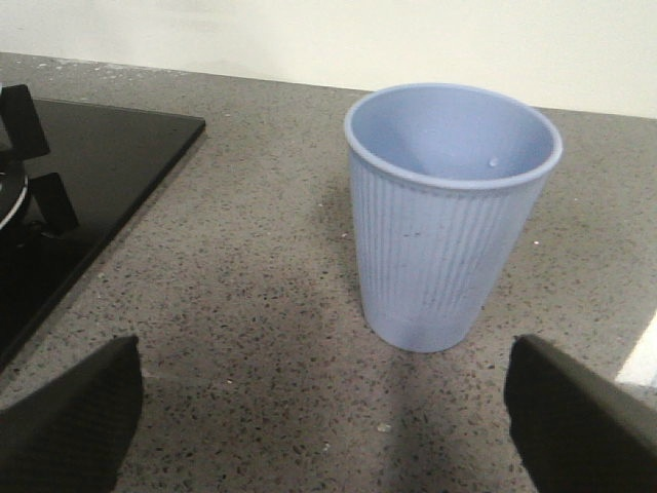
(1) Robot, is the pale blue ribbed cup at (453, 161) under 10 cm from your finger tips? Return a boolean.
Solution: false
